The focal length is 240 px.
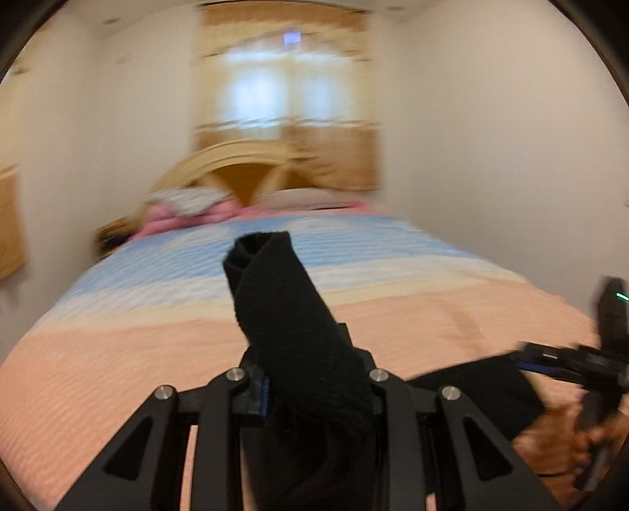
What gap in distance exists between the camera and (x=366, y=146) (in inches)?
70.56

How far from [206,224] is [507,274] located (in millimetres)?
1436

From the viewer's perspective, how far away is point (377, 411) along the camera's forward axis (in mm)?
67

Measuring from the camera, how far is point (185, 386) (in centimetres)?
28.8

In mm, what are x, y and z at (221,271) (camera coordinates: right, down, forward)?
(-246, 6, 660)

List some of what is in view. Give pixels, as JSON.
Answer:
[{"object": "pants", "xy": [283, 314]}]

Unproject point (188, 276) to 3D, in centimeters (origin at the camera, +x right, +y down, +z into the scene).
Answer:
(-33.9, 2.2, 62.8)

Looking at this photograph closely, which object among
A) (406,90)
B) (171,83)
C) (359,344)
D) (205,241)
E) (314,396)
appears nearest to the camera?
(314,396)

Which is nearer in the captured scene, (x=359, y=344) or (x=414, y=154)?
(x=359, y=344)

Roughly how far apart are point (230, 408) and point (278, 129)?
1943 mm

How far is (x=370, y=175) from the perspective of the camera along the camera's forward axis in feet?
6.210

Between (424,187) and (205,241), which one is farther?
(424,187)

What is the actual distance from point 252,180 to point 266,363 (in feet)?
5.932

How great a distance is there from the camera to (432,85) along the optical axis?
128.9 cm

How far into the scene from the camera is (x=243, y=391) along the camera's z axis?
7.5 cm

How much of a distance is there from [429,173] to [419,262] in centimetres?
146.0

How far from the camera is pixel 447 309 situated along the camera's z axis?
421 mm

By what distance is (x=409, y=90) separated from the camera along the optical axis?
1.652m
